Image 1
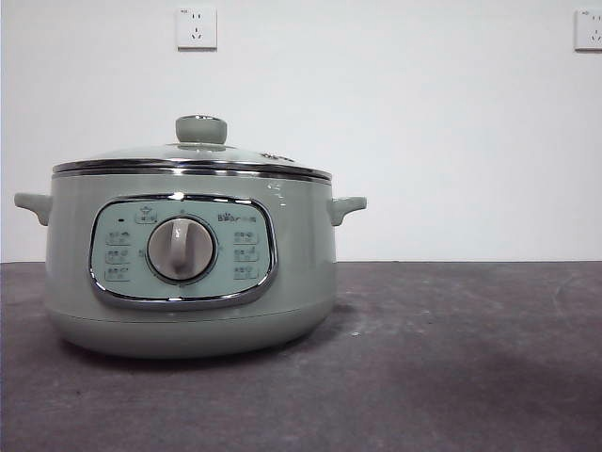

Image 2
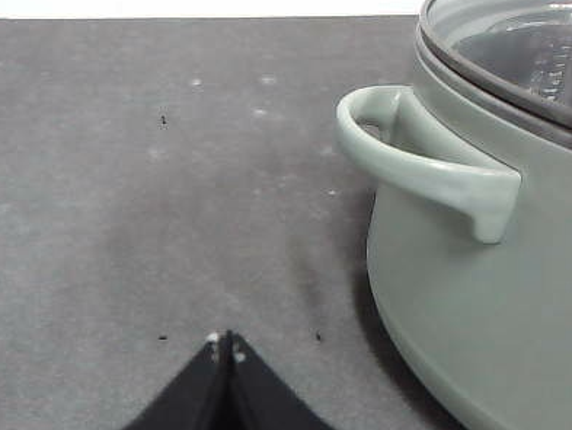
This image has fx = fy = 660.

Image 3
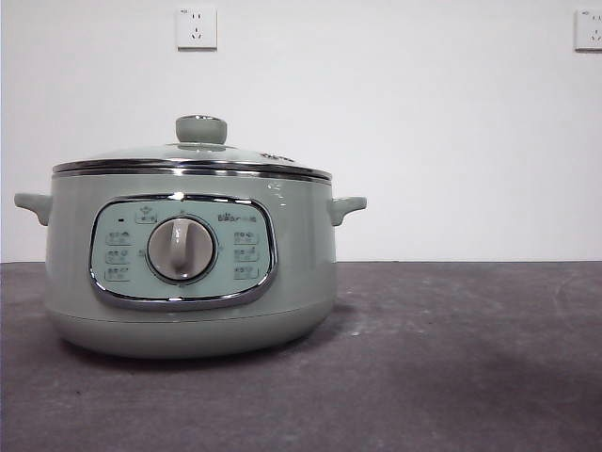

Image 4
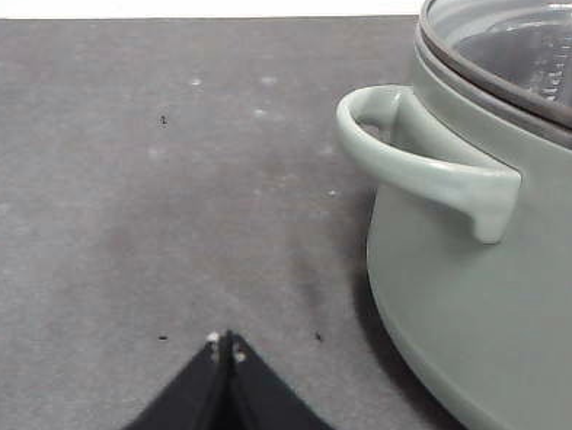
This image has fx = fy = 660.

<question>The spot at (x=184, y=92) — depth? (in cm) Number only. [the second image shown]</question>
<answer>55.4</answer>
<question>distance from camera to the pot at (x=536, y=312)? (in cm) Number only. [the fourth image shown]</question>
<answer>20.5</answer>
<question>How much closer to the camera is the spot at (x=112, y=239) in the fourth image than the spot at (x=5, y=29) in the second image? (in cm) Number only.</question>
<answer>31.6</answer>
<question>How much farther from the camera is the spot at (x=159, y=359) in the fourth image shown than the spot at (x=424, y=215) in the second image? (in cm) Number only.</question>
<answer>5.3</answer>
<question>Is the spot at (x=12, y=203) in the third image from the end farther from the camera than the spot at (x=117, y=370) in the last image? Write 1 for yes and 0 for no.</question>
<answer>1</answer>
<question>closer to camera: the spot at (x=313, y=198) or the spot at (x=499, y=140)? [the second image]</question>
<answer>spot at (x=499, y=140)</answer>
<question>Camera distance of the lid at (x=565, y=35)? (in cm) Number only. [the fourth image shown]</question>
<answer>33.2</answer>
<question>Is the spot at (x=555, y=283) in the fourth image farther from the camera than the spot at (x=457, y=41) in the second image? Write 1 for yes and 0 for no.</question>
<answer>0</answer>
